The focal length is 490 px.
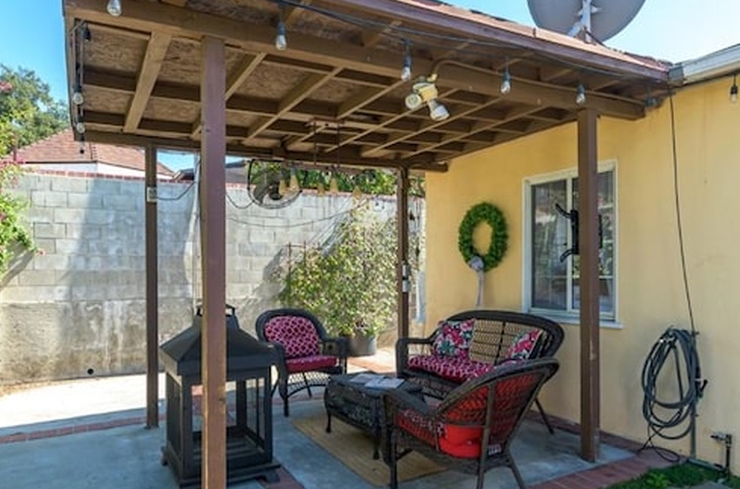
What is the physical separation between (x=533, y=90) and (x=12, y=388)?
683 centimetres

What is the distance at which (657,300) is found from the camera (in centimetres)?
414

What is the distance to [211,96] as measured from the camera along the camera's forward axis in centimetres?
249

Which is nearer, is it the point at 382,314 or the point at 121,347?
the point at 121,347

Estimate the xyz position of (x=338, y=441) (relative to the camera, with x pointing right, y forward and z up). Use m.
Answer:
(-0.28, 4.23, -1.72)

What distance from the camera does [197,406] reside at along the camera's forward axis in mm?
4917

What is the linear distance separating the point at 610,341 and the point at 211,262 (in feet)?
12.0

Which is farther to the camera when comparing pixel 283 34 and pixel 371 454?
pixel 371 454

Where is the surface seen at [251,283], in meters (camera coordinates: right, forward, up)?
(-1.87, 7.71, -0.63)

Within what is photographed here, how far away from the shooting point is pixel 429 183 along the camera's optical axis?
23.0 ft

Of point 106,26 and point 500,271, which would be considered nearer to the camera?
point 106,26

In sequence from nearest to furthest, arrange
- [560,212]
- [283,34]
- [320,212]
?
[283,34] < [560,212] < [320,212]

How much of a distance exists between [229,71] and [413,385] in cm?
272

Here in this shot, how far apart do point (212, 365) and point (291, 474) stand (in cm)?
154

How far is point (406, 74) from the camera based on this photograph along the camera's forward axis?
301cm

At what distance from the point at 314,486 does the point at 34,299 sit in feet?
16.6

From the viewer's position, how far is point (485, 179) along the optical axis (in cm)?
590

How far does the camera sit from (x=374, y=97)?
153 inches

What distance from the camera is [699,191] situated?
3.87 meters

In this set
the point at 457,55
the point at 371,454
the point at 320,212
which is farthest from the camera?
the point at 320,212

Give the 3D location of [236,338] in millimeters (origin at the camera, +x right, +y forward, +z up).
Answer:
(-922, 3359, -650)

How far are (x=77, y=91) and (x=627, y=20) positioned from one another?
4402mm

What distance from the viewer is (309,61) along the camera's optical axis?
10.4 ft
